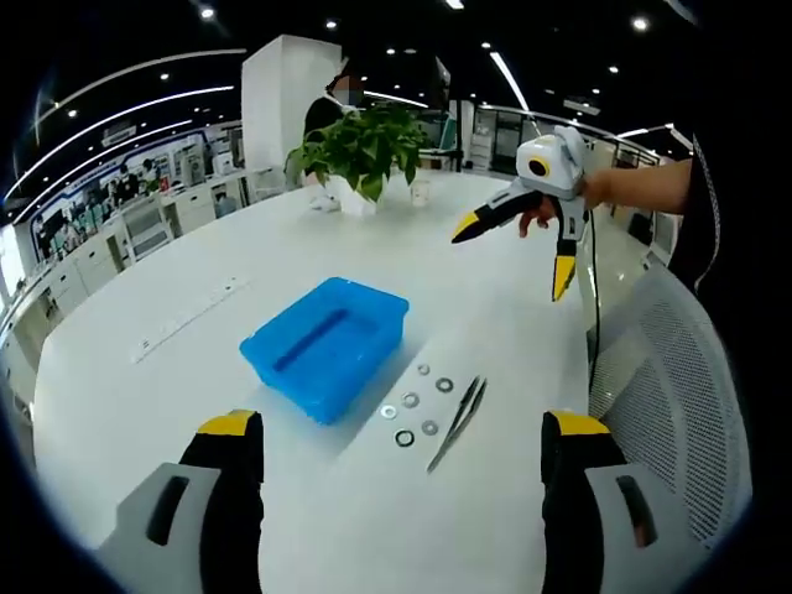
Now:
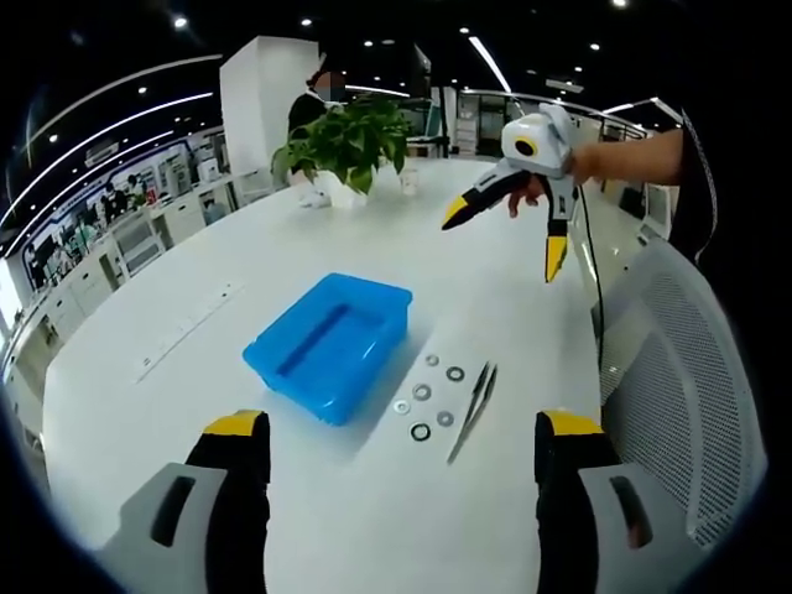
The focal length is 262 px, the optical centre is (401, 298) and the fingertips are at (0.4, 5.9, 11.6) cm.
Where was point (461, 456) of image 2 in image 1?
[443, 464]
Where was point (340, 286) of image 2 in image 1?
[341, 290]
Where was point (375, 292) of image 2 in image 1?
[374, 299]
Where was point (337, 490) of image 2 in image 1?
[320, 487]
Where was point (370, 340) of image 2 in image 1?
[365, 346]
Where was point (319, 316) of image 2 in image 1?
[318, 317]
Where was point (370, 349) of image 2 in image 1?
[364, 354]
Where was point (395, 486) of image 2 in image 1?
[376, 488]
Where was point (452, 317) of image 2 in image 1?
[450, 329]
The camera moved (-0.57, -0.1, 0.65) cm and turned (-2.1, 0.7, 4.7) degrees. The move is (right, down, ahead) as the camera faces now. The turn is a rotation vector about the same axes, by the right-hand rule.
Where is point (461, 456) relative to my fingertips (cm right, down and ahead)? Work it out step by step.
Same point in image 1: (443, 464)
Lens distortion: too large to triangulate
Depth by eye ≈ 19.3 cm
Right of the camera ≈ 5.2 cm
Down from the camera ≈ 13.7 cm
Offset = (right, down, depth) - fingertips = (5.2, 13.7, 19.3) - (0.4, 5.9, 11.6) = (4.8, 7.8, 7.7) cm
Would the fingertips close on that exact spot? no
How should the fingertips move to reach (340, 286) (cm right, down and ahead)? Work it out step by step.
Same point in image 1: (341, 290)
Lens distortion: small
With the camera's turn undone = (341, 290) rotated by (2.1, -0.7, -4.7) degrees = (337, 285)
Parallax in x = 337 - 340 = -3 px, too small to triangulate
Depth by eye ≈ 34.0 cm
Right of the camera = (x - centre x) * depth / focal length = (340 - 401) * 34.0 / 262 = -7.9 cm
Down from the camera = (y - centre y) * depth / focal length = (286 - 298) * 34.0 / 262 = -1.6 cm
Offset = (right, down, depth) - fingertips = (-7.9, -1.6, 34.0) - (0.4, 5.9, 11.6) = (-8.3, -7.5, 22.4) cm
Would the fingertips close on that exact spot? no
